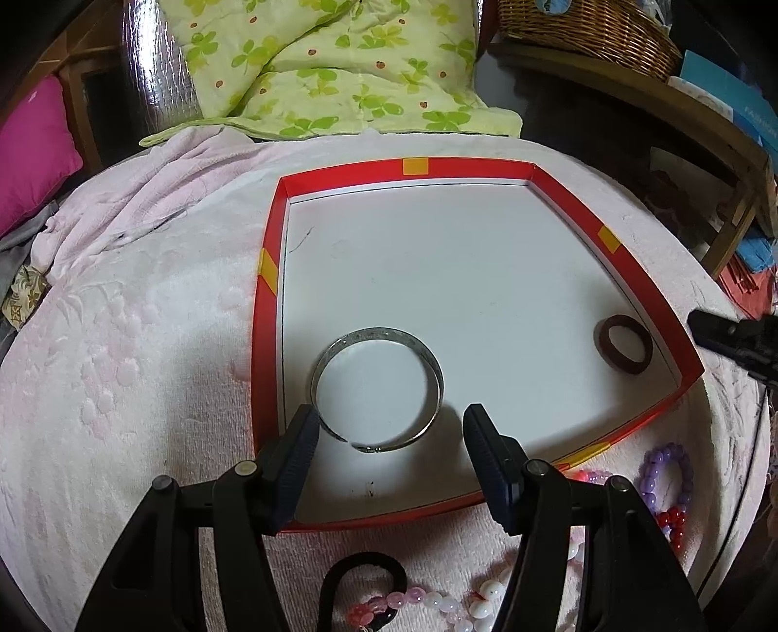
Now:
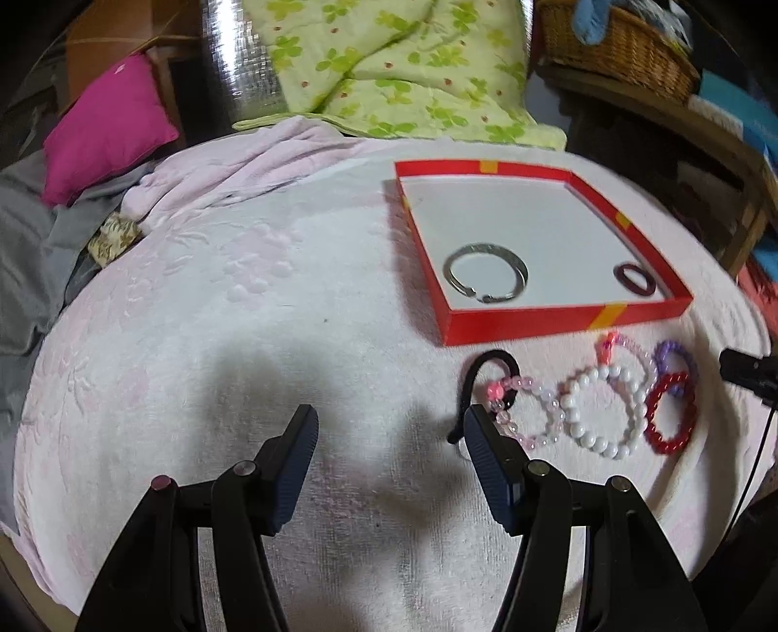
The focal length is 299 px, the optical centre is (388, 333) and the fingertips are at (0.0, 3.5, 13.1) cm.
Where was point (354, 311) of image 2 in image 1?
[194, 449]
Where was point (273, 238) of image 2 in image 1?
[124, 320]
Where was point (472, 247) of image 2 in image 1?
[359, 334]
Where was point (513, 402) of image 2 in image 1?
[391, 619]
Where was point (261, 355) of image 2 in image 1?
[111, 508]
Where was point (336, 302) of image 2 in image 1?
[177, 430]
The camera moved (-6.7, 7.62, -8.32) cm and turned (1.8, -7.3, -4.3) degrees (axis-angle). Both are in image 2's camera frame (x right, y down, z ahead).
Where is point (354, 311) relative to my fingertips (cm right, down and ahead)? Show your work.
Same point in image 1: (194, 449)
Lens distortion: too large to triangulate
Depth ≈ 21.4 cm
Right of the camera = (x - centre x) × depth / focal length = (354 - 388) × 21.4 / 299 = -2.4 cm
Down from the camera = (y - centre y) × depth / focal length = (311 - 333) × 21.4 / 299 = -1.6 cm
Offset = (right, down, depth) - fingertips = (-2.4, -1.6, 21.4) - (0.0, 3.5, 13.1) = (-2.4, -5.1, 8.3) cm
Between the fingers? no
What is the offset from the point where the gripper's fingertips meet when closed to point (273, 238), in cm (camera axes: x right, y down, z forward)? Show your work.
Same point in image 1: (124, 320)
Lens distortion: too large to triangulate
Depth ≈ 27.8 cm
Right of the camera ≈ -11.8 cm
Down from the camera ≈ -9.7 cm
Offset = (right, down, depth) - fingertips = (-11.8, -9.7, 27.8) - (0.0, 3.5, 13.1) = (-11.8, -13.2, 14.7) cm
Between the fingers? no
